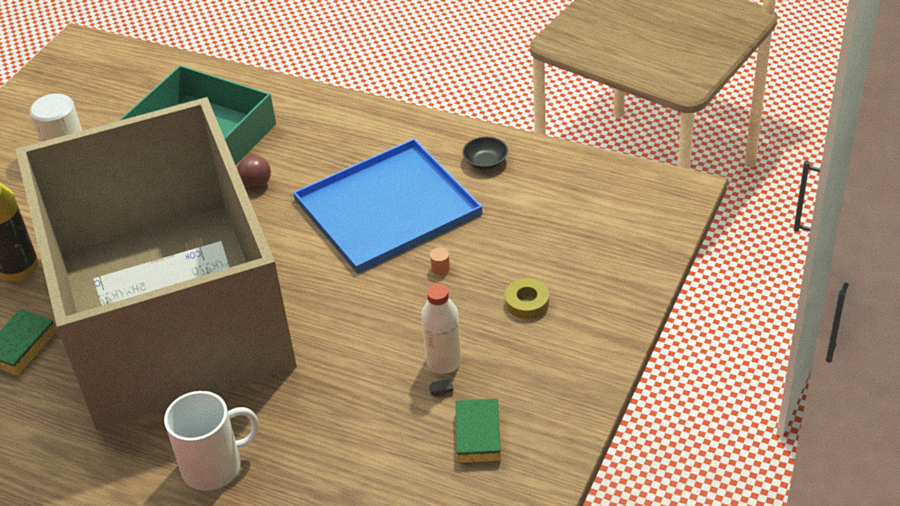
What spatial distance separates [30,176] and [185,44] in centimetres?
201.6

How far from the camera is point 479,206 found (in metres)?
2.254

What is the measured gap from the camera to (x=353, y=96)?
2511mm

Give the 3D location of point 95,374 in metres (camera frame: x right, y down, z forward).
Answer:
(-0.490, 0.167, 1.917)

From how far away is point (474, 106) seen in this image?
372.8 centimetres

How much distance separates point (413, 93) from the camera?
378.6 cm

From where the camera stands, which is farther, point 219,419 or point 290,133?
point 290,133

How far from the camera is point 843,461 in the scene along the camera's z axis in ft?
8.206

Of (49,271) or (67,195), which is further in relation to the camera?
(67,195)

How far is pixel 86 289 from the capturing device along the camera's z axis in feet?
7.196

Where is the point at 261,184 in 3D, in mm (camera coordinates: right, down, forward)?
(-316, -115, 2321)

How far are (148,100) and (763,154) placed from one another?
5.599 ft

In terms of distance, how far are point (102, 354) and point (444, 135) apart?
77.6 centimetres

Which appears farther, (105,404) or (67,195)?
(67,195)

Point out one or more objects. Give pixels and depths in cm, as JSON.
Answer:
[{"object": "mug", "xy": [210, 450], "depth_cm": 184.8}, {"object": "sponge", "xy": [477, 430], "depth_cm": 191.8}]

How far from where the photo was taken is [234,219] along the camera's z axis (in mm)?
2190

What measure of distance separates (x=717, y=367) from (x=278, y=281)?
4.551 feet

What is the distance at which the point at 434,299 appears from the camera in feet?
6.346
